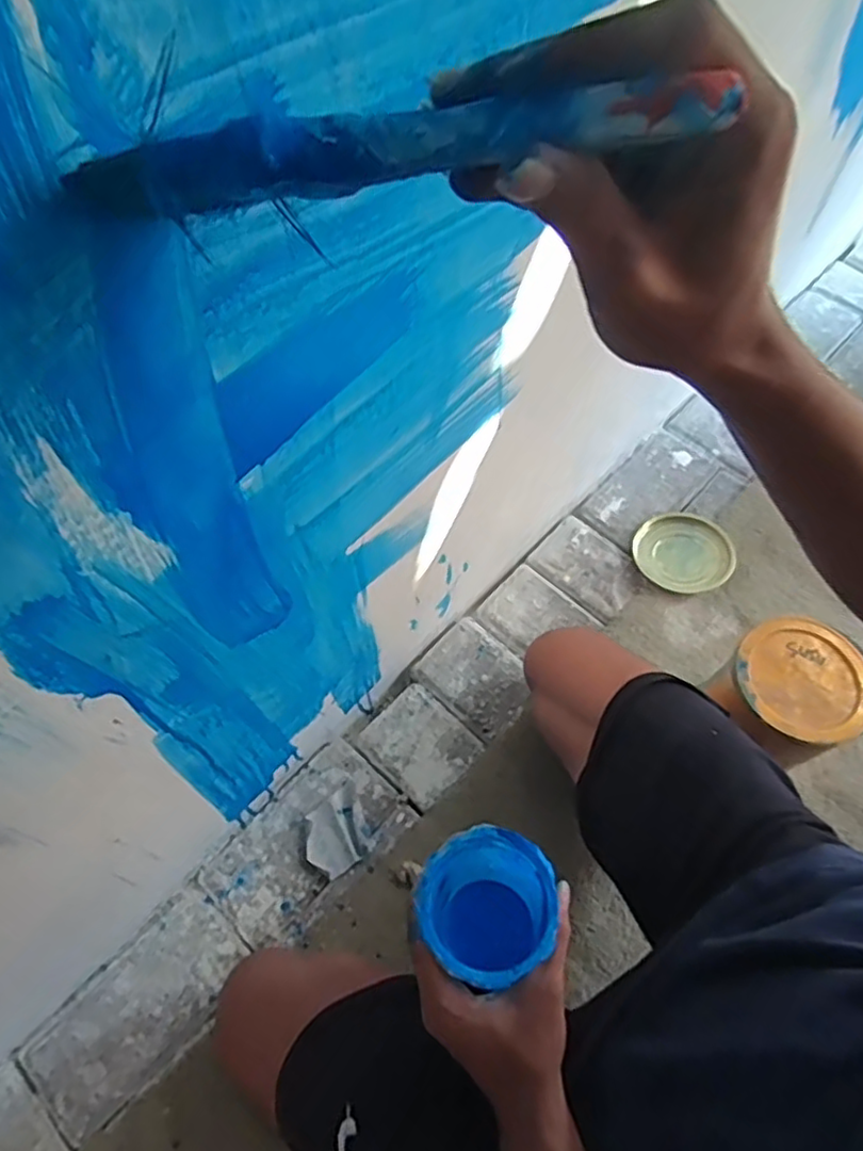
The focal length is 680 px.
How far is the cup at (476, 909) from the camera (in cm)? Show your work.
Endpoints: (486, 823), (485, 994)
True size ≈ 12.1 cm
Apparent size = √((486 - 485)² + (994 - 823)²) = 171 px
Depth = focal length × true size / apparent size = 680 × 12.1 / 171 = 48.1 cm
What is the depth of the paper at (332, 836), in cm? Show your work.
Endpoints: (345, 779), (345, 874)
True size ≈ 10.2 cm
Apparent size = 874 - 779 = 95 px
Depth = focal length × true size / apparent size = 680 × 10.2 / 95 = 73.0 cm
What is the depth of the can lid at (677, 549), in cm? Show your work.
Endpoints: (630, 554), (736, 554)
True size ≈ 14.1 cm
Apparent size = 736 - 630 = 106 px
Depth = focal length × true size / apparent size = 680 × 14.1 / 106 = 90.5 cm
